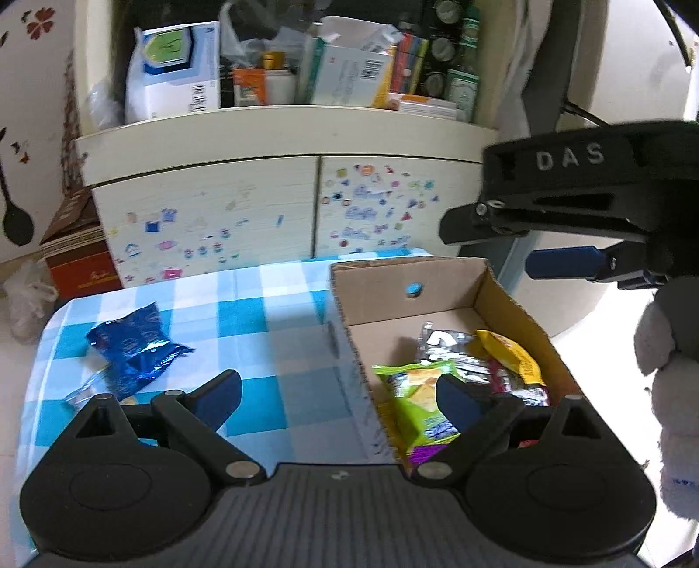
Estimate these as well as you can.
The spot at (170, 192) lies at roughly 30.5 centimetres from the camera.
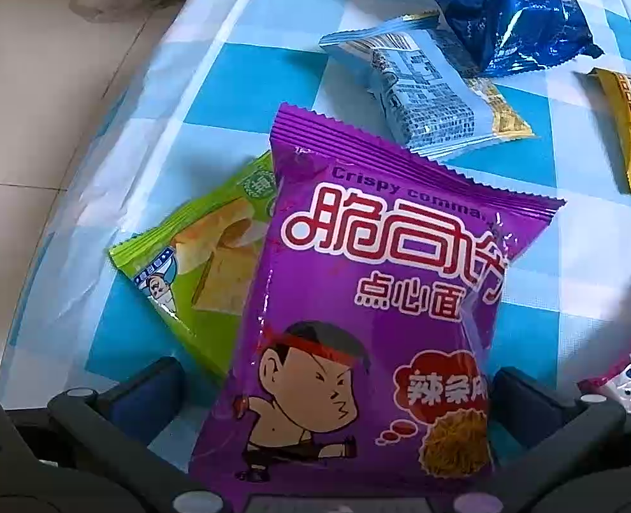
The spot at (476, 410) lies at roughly 11.0 centimetres from the camera.
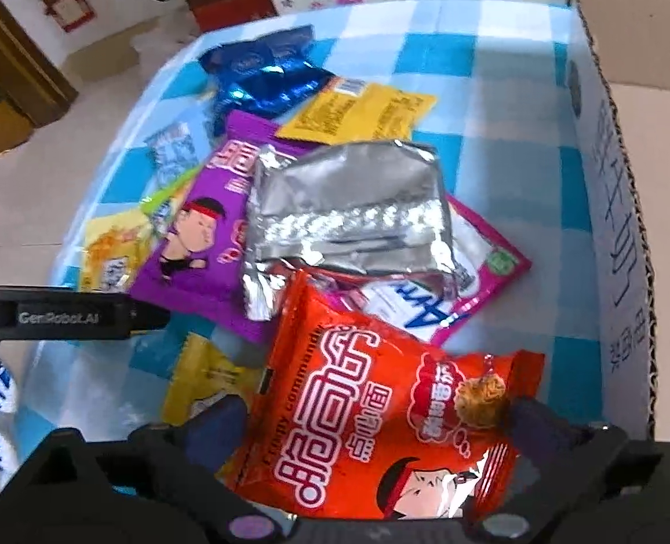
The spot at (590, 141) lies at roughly 17.5 centimetres from the camera.
